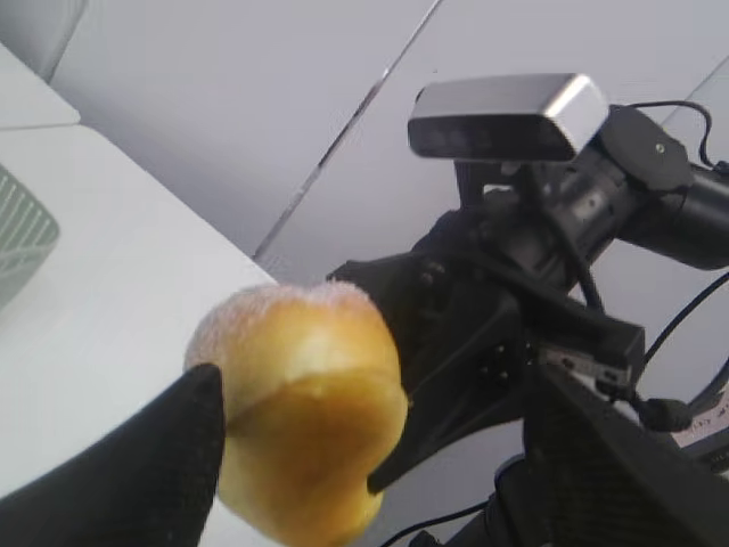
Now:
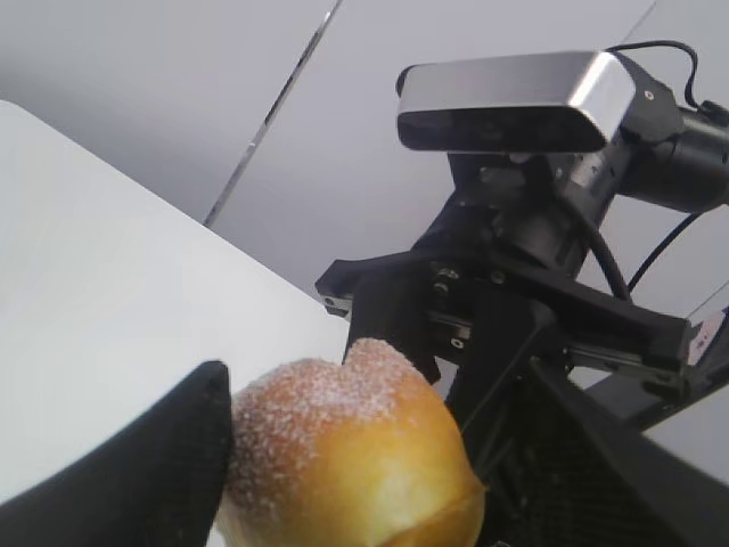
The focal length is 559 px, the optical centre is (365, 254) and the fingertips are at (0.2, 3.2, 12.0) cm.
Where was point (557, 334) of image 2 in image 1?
[520, 327]
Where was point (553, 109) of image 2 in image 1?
[529, 118]
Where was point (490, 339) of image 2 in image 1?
[456, 319]
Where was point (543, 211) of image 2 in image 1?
[532, 226]
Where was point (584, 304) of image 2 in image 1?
[549, 303]
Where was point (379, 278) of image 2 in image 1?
[375, 270]
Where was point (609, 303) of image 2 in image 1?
[573, 305]
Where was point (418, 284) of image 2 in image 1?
[409, 276]
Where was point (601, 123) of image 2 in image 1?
[571, 134]
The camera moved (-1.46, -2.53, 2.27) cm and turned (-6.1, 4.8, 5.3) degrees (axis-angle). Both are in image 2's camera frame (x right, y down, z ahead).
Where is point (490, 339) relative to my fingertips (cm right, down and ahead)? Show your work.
Same point in image 1: (456, 319)
Lens distortion: small
With the camera's turn undone = (456, 319) rotated by (6.1, -4.8, -5.3) degrees = (411, 253)
Disparity in y = 253 - 339 = -86 px
Pixels from centre = 253 - 254 = -1 px
Depth = (focal length * move down - pixels from centre * move ahead) / disparity = (559 * (-2.53) - (-1) * 2.27) / (-86) = (-1414.27 - (-2.27)) / (-86) = -1412 / (-86) = 16.4 cm
Right of the camera = (x - centre x) * depth / focal length = (490 - 365) * 16.4 / 559 = 3.7 cm
Down from the camera = (y - centre y) * depth / focal length = (339 - 254) * 16.4 / 559 = 2.5 cm
Offset = (right, down, depth) - fingertips = (3.7, 2.5, 16.4) - (0.2, 3.2, 12.0) = (3.5, -0.7, 4.4) cm
Would closing now pinch that exact spot? no
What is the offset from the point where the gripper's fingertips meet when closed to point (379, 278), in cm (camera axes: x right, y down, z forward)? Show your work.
Same point in image 1: (375, 270)
Lens distortion: small
With the camera's turn undone = (375, 270) rotated by (6.1, -4.8, -5.3) degrees = (327, 212)
Disparity in y = 212 - 278 = -66 px
Pixels from centre = 212 - 254 = -42 px
Depth = (focal length * move down - pixels from centre * move ahead) / disparity = (559 * (-2.53) - (-42) * 2.27) / (-66) = (-1414.27 - (-95.34)) / (-66) = -1318.93 / (-66) = 20.0 cm
Right of the camera = (x - centre x) * depth / focal length = (379 - 365) * 20.0 / 559 = 0.5 cm
Down from the camera = (y - centre y) * depth / focal length = (278 - 254) * 20.0 / 559 = 0.9 cm
Offset = (right, down, depth) - fingertips = (0.5, 0.9, 20.0) - (0.2, 3.2, 12.0) = (0.3, -2.3, 8.0) cm
Would closing now pinch that exact spot? no
